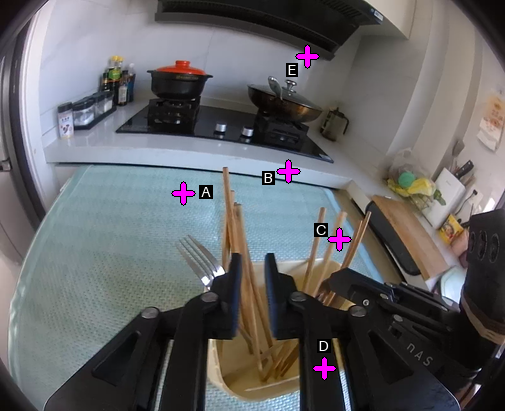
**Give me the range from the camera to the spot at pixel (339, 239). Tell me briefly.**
17.4 inches or so.

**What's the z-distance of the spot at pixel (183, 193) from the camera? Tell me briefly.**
Somewhere near 16.5 inches.

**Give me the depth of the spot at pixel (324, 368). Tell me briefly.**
1.7 inches, roughly.

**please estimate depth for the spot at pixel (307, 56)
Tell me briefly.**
Estimated at 30.0 inches.

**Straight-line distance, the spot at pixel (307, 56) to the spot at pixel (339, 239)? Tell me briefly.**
approx 37.0 inches

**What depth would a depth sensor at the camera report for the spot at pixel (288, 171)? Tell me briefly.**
Its depth is about 21.6 inches.

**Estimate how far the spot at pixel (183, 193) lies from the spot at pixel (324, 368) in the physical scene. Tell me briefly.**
I'd say 16.6 inches.

